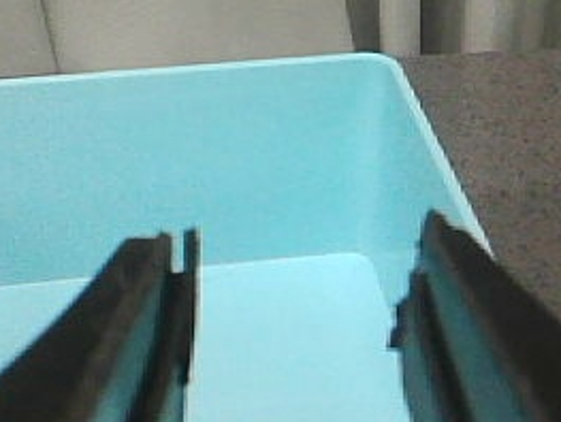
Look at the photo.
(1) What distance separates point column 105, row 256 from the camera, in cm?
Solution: 47.9
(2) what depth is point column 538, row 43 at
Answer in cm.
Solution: 70.3
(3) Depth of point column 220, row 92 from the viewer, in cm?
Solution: 43.9
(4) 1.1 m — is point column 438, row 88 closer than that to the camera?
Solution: Yes
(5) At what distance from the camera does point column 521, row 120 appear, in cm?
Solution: 60.3
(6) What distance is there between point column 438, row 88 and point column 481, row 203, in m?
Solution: 0.127
